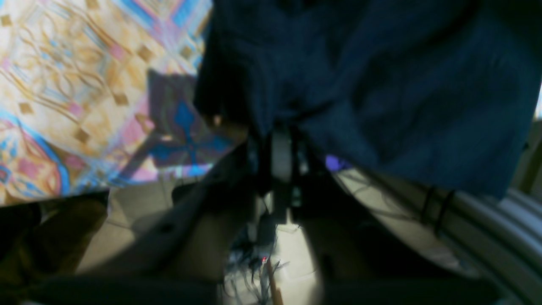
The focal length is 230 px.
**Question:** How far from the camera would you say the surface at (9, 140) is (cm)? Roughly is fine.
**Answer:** 14 cm

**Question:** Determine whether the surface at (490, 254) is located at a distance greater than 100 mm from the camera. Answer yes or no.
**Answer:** Yes

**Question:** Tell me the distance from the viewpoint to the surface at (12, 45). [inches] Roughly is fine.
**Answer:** 5 in

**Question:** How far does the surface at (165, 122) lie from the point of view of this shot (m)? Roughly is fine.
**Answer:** 0.16 m

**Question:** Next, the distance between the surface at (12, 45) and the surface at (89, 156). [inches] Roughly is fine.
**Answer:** 3 in

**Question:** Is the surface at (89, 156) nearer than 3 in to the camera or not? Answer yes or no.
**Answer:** No

